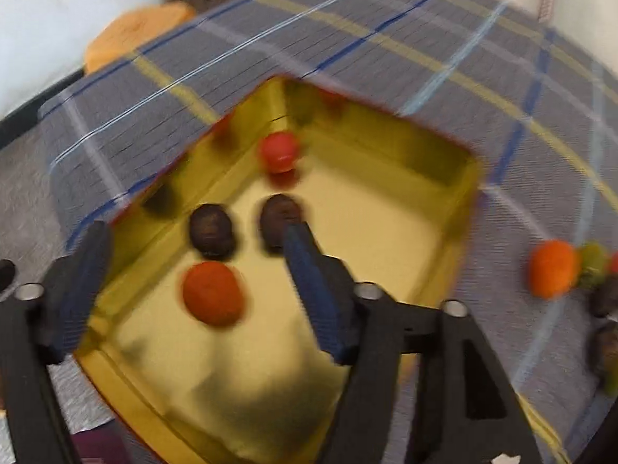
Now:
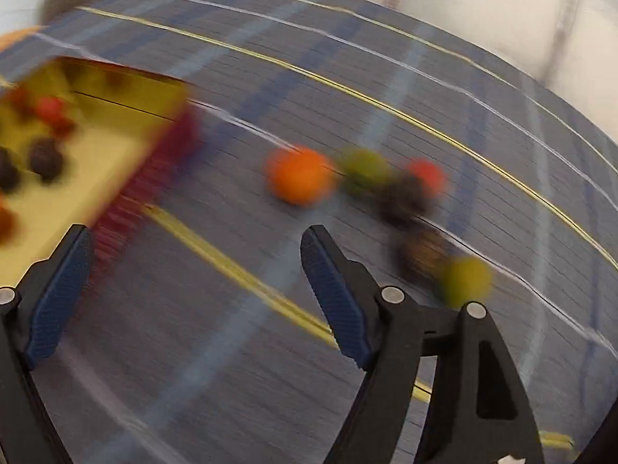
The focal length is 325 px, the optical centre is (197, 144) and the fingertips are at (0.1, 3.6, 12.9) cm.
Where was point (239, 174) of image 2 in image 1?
[489, 255]
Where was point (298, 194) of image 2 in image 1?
[550, 290]
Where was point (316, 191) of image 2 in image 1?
[564, 288]
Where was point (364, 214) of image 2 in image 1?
[578, 305]
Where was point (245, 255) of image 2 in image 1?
[506, 357]
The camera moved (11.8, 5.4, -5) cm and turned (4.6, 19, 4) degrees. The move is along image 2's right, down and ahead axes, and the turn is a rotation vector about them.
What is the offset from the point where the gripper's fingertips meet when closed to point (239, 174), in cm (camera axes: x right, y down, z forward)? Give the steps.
Same point in image 1: (489, 255)
Lens distortion: too large to triangulate
Estimated depth ≈ 23.8 cm
Right of the camera = (x − centre x) × depth / focal length = (239 − 197) × 23.8 / 325 = 3.1 cm
Down from the camera = (y − centre y) × depth / focal length = (174 − 144) × 23.8 / 325 = 2.2 cm
Offset = (right, down, depth) − fingertips = (3.1, 2.2, 23.8) − (0.1, 3.6, 12.9) = (3.0, -1.4, 10.9) cm
If I closed now, would that point be between the fingertips? no
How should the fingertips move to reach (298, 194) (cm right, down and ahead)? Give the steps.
Same point in image 1: (550, 290)
Lens distortion: too large to triangulate
Estimated depth ≈ 19.8 cm
Right of the camera ≈ 6.5 cm
Down from the camera ≈ 3.2 cm
Offset = (right, down, depth) − fingertips = (6.5, 3.2, 19.8) − (0.1, 3.6, 12.9) = (6.4, -0.4, 6.9) cm
If I closed now, would that point be between the fingertips? no
